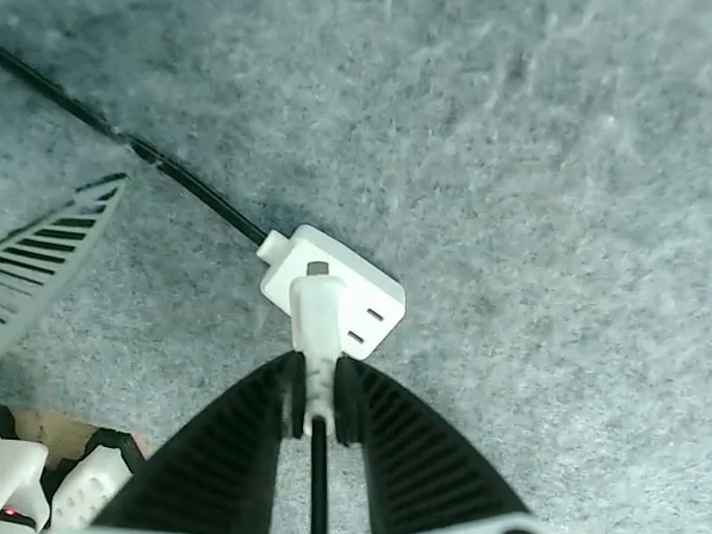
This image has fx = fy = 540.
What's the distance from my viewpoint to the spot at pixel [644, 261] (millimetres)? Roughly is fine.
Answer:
202 millimetres
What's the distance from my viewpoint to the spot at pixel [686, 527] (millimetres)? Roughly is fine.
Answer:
266 millimetres
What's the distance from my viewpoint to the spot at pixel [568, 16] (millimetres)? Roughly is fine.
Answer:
170 millimetres
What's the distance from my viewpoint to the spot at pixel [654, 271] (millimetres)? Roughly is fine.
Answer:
203 millimetres
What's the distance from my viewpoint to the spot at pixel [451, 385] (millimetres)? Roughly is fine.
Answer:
230 millimetres
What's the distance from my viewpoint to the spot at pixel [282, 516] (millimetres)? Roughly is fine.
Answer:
261 millimetres
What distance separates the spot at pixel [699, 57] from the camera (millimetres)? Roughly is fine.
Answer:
174 millimetres
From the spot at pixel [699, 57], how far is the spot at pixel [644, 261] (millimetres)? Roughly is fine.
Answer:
72 millimetres
